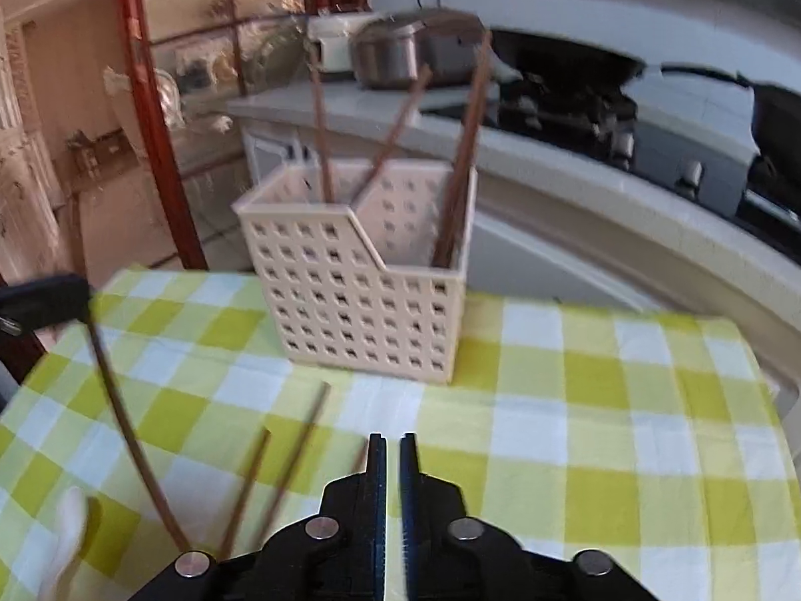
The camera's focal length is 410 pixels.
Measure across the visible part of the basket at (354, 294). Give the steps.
Real size: about 16.0 cm
Opposite edges: (337, 365), (358, 160)
Size in the image = sqrt((358 - 337)^2 + (365 - 160)^2) = 206 px
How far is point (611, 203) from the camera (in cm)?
38.3
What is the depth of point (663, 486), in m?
0.234
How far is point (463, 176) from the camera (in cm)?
25.9
